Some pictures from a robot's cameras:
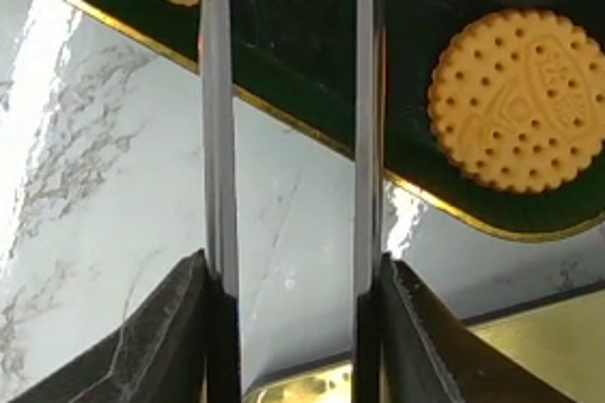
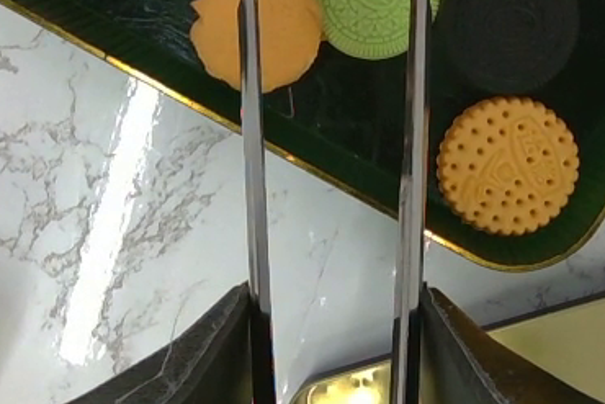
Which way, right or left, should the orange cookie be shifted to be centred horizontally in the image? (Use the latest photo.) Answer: left
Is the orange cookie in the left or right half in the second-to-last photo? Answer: right
